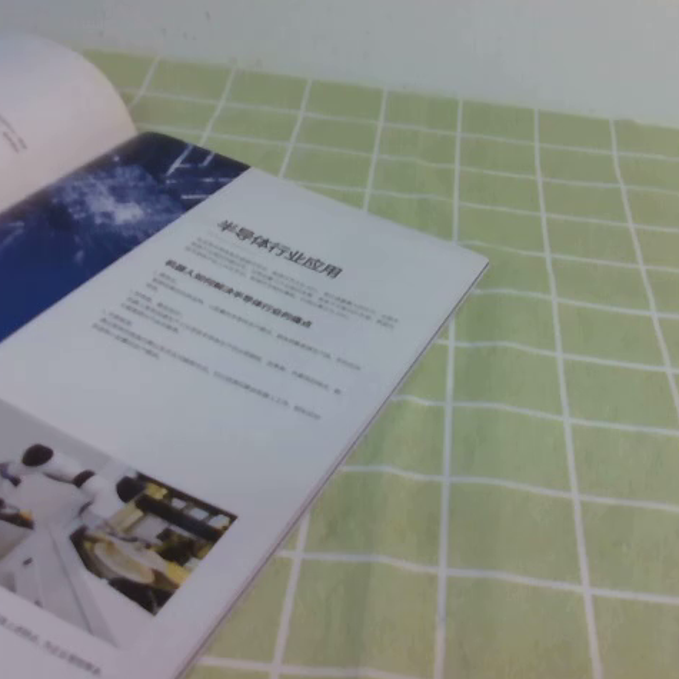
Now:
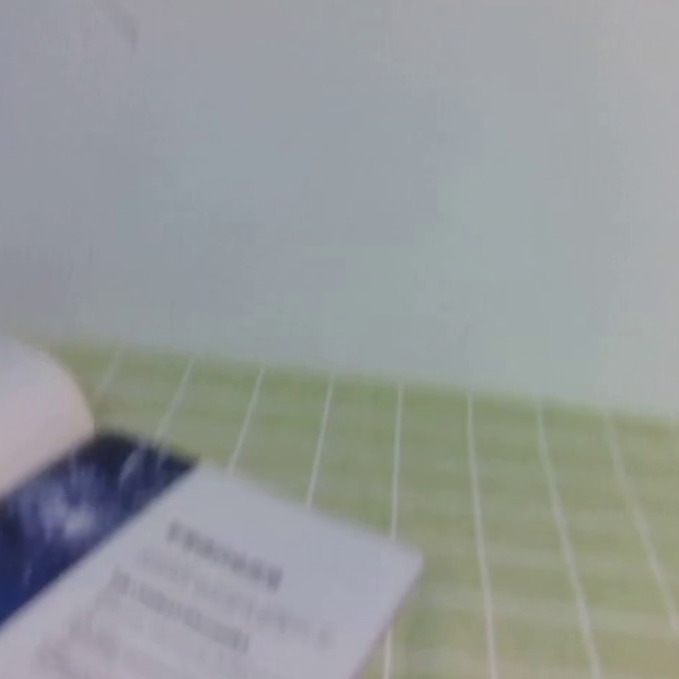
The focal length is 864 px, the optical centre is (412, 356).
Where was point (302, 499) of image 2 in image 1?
[358, 204]
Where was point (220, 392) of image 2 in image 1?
[266, 101]
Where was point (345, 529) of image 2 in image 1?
[404, 231]
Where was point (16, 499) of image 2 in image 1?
[61, 192]
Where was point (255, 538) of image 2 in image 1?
[311, 235]
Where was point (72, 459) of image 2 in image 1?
[114, 157]
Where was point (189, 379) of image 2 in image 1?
[232, 87]
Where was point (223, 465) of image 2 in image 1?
[273, 170]
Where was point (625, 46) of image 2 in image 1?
out of view
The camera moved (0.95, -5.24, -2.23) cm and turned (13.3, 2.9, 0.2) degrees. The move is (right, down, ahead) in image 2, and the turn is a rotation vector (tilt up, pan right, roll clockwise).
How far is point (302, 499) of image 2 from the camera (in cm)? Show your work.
Match in image 1: (358, 204)
Lens distortion: small
Corrected for the turn = (358, 204) rotated by (-13.3, -2.9, -0.2) degrees = (315, 406)
Parallax in y = 406 - 499 = -93 px
Pixels from centre = 406 - 356 = 50 px
Depth = (focal length * move down - pixels from centre * move ahead) / parallax = (864 * (-5.24) - 50 * (-2.23)) / (-93) = (-4527.36 - (-111.5)) / (-93) = -4415.86 / (-93) = 47.5 cm
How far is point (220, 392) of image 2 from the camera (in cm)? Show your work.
Match in image 1: (266, 101)
Lens distortion: small
Corrected for the turn = (266, 101) rotated by (-13.3, -2.9, -0.2) degrees = (227, 308)
Parallax in y = 308 - 392 = -84 px
Pixels from centre = 308 - 356 = -48 px
Depth = (focal length * move down - pixels from centre * move ahead) / parallax = (864 * (-5.24) - (-48) * (-2.23)) / (-84) = (-4527.36 - 107.04) / (-84) = -4634.4 / (-84) = 55.2 cm
